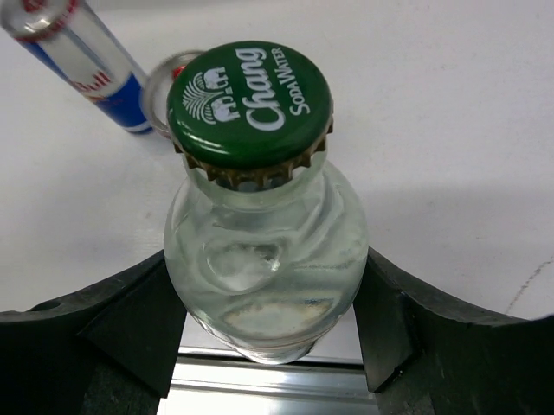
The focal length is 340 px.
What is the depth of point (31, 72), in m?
0.393
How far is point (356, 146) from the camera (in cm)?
29.5
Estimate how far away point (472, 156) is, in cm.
27.4
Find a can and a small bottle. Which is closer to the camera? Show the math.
Can: pixel (62, 32), depth: about 21.9 cm
Small bottle: pixel (266, 244), depth: about 7.9 cm
Compare the depths: 7.9 < 21.9
Answer: small bottle
